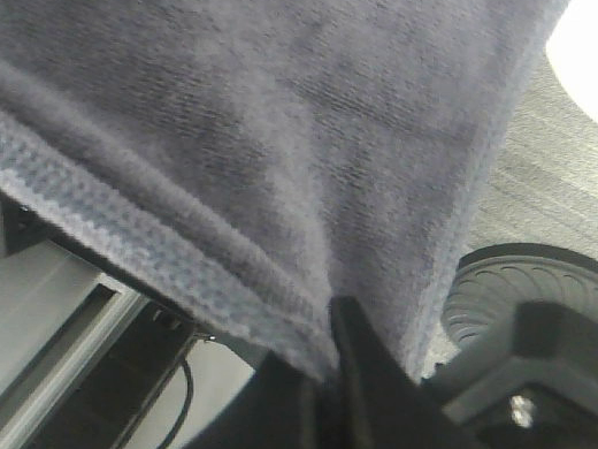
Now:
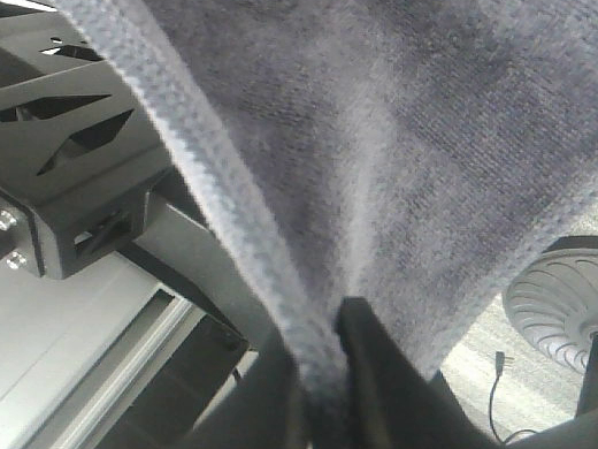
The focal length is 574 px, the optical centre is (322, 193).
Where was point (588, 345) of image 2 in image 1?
hidden
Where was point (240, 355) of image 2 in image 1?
[187, 336]
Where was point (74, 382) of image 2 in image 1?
[16, 371]
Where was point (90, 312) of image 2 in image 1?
[31, 302]
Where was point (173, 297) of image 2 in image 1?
[114, 292]
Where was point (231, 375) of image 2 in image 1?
[178, 357]
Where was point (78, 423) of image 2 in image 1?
[22, 412]
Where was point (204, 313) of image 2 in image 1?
[149, 301]
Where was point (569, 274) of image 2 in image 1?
[496, 281]
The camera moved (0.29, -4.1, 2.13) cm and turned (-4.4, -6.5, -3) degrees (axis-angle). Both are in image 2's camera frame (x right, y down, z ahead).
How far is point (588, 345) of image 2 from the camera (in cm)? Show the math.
In image 1: hidden, so can't triangulate
Depth by eye ≈ 112.9 cm
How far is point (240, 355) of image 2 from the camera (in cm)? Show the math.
In image 1: (187, 336)
Lens distortion: small
Corrected for the turn = (187, 336) rotated by (4.4, 6.5, 3) degrees = (250, 282)
Parallax in y = 282 − 355 = -73 px
Pixels from centre = 282 − 193 = 89 px
Depth = (focal length × move down − pixels from centre × move ahead) / parallax = (574 × (-4.1) − 89 × 2.13) / (-73) = (-2353.4 − 189.57) / (-73) = -2542.97 / (-73) = 34.8 cm
